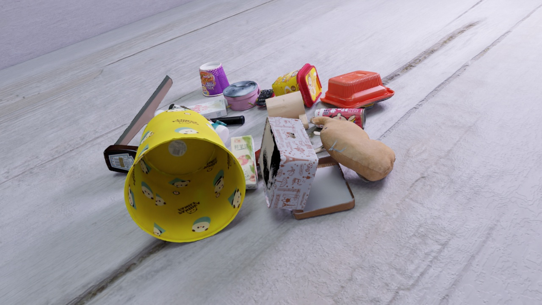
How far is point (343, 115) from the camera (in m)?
1.024
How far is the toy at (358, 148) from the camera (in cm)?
86.5
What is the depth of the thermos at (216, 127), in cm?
109.4
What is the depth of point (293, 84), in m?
1.156
